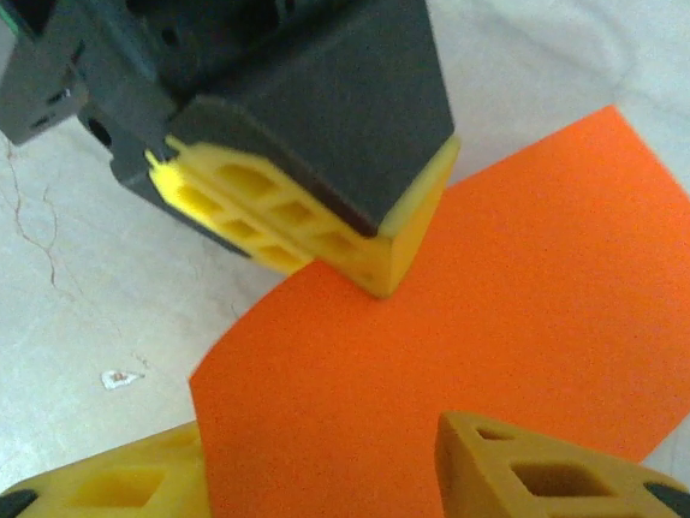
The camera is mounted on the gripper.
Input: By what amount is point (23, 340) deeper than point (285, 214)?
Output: 41 mm
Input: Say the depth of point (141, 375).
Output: 134 mm
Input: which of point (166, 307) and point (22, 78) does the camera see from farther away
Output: point (166, 307)
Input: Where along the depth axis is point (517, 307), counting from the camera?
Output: 142 mm
